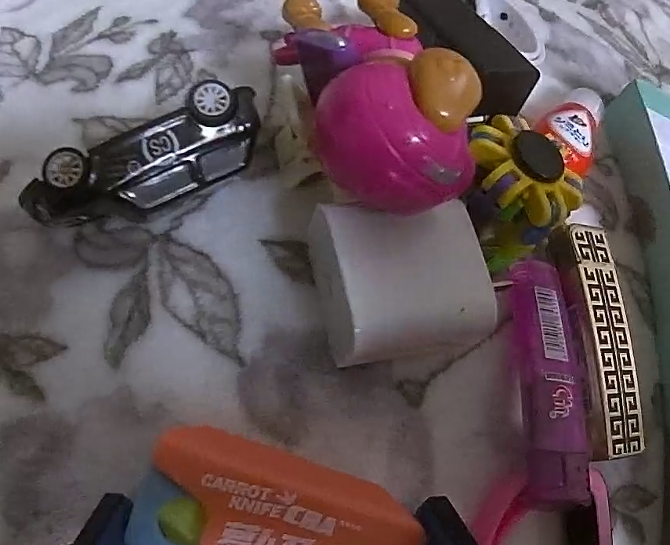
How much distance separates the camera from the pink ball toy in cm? 10.0
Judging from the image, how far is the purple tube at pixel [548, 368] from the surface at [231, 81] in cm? 14.6
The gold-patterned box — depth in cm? 14.1
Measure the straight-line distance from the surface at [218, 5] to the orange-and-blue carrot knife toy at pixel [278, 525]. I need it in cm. 20.6
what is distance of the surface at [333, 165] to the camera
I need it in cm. 10.8
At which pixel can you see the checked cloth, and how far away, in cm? checked cloth not found
